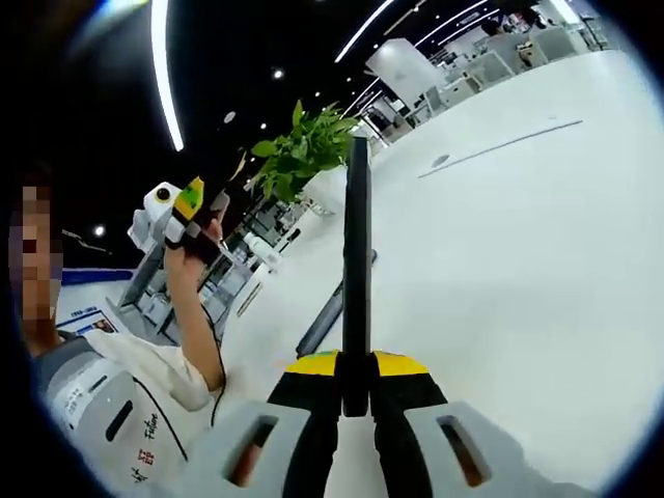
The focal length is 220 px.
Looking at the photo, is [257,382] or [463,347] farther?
[257,382]

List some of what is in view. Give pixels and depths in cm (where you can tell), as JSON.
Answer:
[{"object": "white table", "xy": [540, 239]}, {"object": "remote", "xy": [330, 316], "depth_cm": 22.6}, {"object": "laser pointer", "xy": [356, 259], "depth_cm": 9.4}]

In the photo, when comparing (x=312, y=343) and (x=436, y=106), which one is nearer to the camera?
(x=312, y=343)

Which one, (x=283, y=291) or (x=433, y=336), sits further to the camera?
(x=283, y=291)

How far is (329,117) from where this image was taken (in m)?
0.55

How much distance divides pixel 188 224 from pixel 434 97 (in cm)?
320.5

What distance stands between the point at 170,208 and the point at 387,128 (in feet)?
18.44

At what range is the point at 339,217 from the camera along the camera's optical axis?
2.051ft

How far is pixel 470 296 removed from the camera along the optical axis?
0.12 m

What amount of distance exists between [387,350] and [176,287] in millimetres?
319

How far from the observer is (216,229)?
0.28 metres

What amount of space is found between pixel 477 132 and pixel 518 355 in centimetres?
38.4

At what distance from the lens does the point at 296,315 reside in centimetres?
32.4

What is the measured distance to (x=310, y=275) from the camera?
415mm

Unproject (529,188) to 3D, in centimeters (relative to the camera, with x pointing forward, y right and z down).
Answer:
(13.4, 15.4, -5.7)

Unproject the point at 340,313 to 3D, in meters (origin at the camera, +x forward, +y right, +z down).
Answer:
(0.233, -0.010, 0.065)

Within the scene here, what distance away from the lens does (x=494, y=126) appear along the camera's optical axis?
0.868 ft

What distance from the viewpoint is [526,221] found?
4.72 inches
